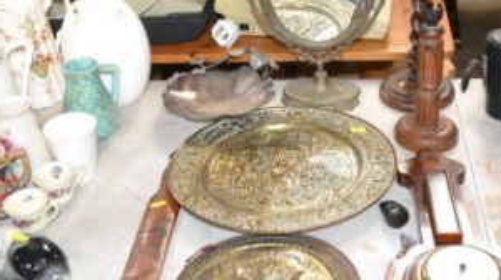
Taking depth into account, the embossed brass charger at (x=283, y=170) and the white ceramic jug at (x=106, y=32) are 41 cm apart.
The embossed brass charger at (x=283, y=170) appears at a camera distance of 168 cm.
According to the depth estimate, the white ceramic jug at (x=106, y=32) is 180 cm from the camera.
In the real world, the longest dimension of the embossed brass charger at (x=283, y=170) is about 37 cm.
